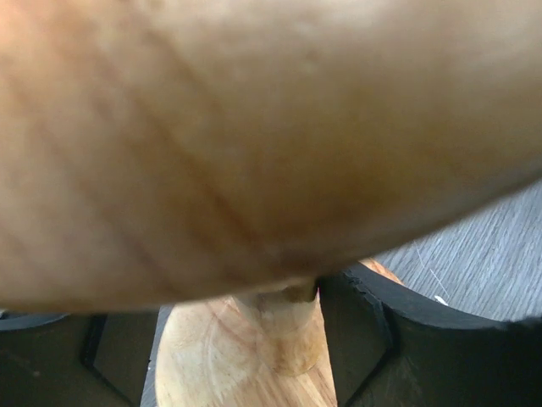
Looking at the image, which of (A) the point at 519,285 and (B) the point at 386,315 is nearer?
(B) the point at 386,315

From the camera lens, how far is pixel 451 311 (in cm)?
8.0

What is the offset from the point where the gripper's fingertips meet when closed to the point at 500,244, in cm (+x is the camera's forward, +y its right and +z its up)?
(11.0, 16.9, -0.9)

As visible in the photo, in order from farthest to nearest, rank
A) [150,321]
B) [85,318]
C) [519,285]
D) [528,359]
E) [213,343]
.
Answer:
[519,285], [213,343], [150,321], [85,318], [528,359]

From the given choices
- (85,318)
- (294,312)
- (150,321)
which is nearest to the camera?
(85,318)

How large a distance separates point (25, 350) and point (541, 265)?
11.29 inches

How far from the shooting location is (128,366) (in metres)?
0.099

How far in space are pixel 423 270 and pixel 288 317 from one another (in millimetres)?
140

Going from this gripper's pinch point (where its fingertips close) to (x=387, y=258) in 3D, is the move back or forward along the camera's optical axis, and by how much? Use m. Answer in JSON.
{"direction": "forward", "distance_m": 0.110}

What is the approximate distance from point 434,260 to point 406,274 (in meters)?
0.022

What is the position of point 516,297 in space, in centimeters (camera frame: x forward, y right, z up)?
(23.3, 15.0, -5.7)

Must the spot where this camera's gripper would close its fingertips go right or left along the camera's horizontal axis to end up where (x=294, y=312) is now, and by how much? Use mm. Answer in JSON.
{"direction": "right", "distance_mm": 22}

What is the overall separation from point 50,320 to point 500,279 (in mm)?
259

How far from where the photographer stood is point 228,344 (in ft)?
0.654

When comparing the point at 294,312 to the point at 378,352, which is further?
the point at 294,312

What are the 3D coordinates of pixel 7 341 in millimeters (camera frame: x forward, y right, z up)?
(48, -37, -19)

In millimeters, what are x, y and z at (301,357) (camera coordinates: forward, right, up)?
(178, 14, -75)

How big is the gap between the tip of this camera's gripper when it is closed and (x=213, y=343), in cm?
8.2

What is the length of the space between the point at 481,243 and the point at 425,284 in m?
0.053

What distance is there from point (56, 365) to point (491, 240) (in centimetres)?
27.6

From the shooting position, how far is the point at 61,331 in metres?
0.063

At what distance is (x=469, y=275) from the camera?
0.807 feet

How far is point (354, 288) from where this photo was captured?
0.326ft

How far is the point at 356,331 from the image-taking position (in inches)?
3.86

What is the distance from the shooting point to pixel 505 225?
26.9 centimetres

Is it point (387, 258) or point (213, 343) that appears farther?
point (387, 258)

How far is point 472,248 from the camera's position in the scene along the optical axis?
0.850 ft
